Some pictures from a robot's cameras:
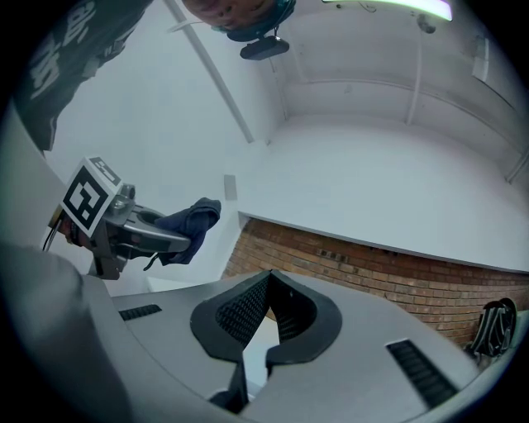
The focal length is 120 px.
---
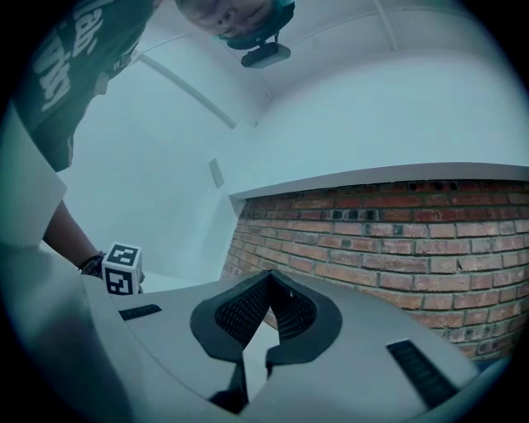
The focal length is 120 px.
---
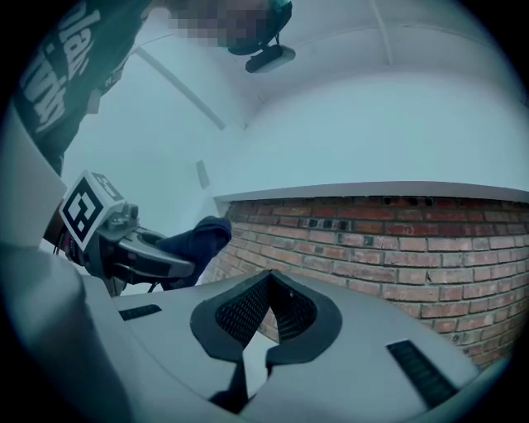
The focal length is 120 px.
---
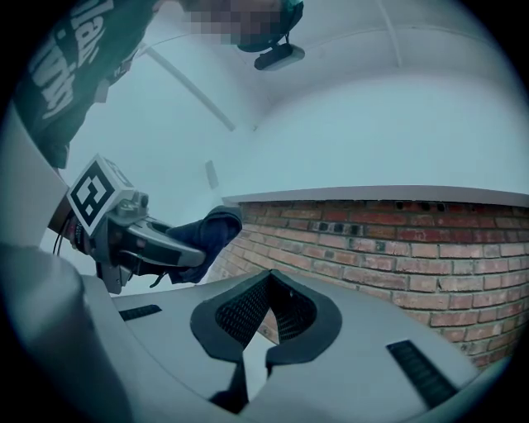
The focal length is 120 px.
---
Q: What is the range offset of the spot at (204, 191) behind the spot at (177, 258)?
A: 33.5 in
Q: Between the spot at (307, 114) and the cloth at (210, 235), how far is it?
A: 42.6 in
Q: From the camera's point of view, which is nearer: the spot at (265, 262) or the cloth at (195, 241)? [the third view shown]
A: the cloth at (195, 241)
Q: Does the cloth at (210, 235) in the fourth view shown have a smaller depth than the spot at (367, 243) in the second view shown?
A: yep
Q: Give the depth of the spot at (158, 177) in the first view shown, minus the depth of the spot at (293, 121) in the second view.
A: -6.9 in
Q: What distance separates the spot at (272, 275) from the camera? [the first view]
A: 3.8 in
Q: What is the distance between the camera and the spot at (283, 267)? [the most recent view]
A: 21.4 in
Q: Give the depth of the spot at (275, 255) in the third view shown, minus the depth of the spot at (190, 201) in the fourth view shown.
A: -11.8 in
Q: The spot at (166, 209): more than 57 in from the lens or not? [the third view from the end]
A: nope
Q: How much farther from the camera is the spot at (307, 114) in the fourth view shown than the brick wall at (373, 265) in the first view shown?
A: 7.1 in
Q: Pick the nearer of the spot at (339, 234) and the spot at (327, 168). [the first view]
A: the spot at (339, 234)
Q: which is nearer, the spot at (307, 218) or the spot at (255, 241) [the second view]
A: the spot at (307, 218)
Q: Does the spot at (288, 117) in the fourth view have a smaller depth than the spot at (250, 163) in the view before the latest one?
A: nope
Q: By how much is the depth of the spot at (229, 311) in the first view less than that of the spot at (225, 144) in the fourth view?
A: 41.0 in
